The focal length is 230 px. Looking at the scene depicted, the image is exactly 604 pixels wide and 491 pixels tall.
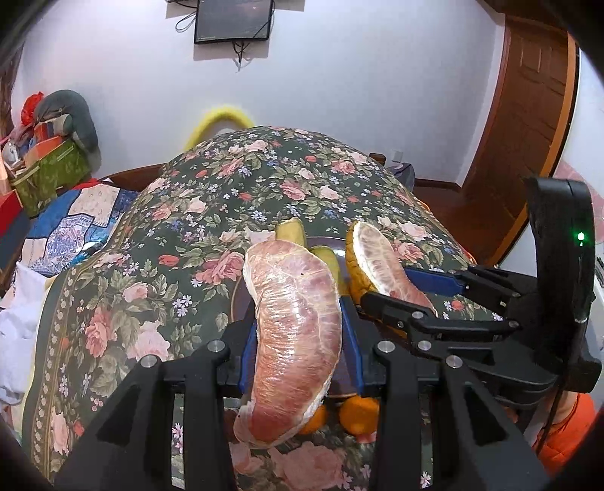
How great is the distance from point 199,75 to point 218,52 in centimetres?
16.5

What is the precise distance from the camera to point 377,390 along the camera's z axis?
0.205ft

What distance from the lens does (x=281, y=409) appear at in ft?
0.25

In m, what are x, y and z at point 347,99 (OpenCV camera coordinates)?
(0.282, -0.894, 1.226)

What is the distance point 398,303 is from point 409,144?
1794 mm

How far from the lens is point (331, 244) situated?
0.938 ft

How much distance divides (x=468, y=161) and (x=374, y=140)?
3.586 ft

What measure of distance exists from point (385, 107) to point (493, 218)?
1330 mm

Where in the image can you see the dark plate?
(325,242)

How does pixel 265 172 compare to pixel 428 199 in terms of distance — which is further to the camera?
pixel 428 199

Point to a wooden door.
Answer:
[529, 113]

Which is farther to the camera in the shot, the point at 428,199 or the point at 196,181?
the point at 428,199

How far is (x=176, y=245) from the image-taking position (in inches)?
11.39

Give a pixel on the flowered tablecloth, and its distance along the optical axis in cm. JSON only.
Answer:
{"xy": [159, 242], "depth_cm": 27.8}

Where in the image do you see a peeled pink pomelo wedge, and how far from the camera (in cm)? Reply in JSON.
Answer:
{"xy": [295, 325], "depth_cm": 9.5}

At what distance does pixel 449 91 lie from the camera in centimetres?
122.9

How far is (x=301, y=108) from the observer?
1.22m

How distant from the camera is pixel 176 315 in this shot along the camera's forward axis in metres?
0.20

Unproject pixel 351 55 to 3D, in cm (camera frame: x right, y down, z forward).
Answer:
(29.0, -111.0, 101.5)

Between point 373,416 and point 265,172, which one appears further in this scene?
point 265,172

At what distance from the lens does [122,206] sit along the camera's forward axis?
62.1 centimetres
